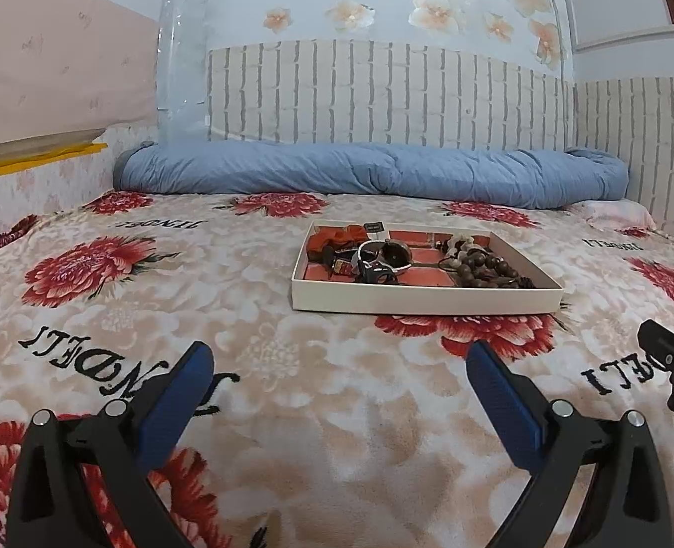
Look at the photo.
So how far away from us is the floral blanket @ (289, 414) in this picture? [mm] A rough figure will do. 200 mm
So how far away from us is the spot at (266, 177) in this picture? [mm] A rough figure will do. 885 mm
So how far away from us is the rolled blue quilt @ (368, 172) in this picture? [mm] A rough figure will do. 886 mm
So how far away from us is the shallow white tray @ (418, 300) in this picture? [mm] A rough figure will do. 312 mm
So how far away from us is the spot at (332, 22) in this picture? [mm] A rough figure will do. 1011 mm
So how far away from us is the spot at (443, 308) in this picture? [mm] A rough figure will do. 316 mm
